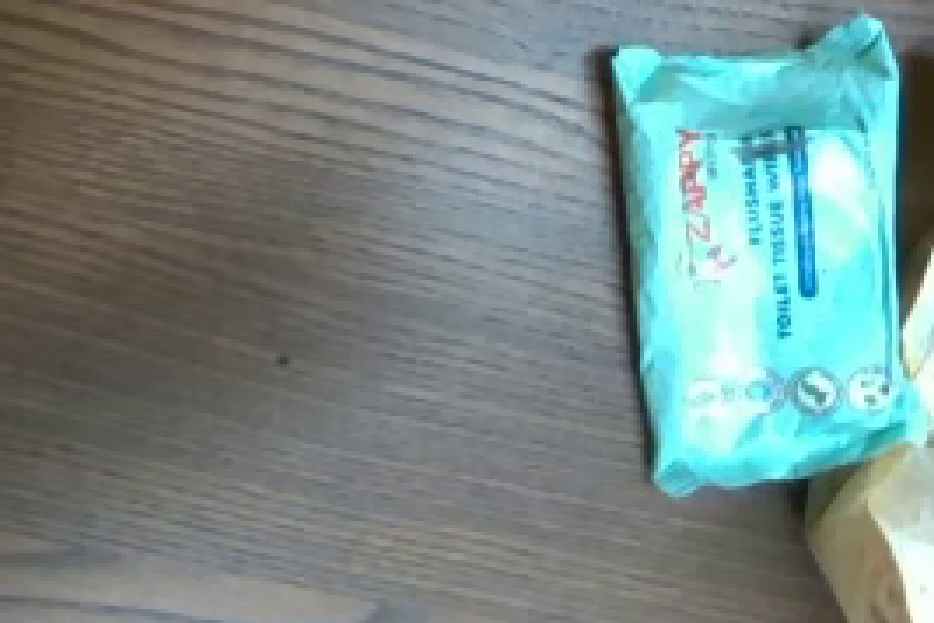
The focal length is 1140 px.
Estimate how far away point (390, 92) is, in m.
0.32
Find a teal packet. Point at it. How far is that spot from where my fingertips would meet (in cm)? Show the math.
Where the fingertips would meet: pixel (412, 606), depth: about 9.5 cm
Teal packet: pixel (753, 134), depth: about 30.6 cm
Ahead = object depth - fingertip depth = 30.6 - 9.5 = 21.1 cm
Right of the fingertips: about 9.0 cm
Down from the fingertips: about -5.2 cm
Straight-line distance = sqrt(ahead^2 + right^2 + down^2) = sqrt(21.1^2 + 9.0^2 + (-5.2)^2) = 23.5 cm
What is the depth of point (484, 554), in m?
0.34
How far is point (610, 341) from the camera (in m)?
0.33
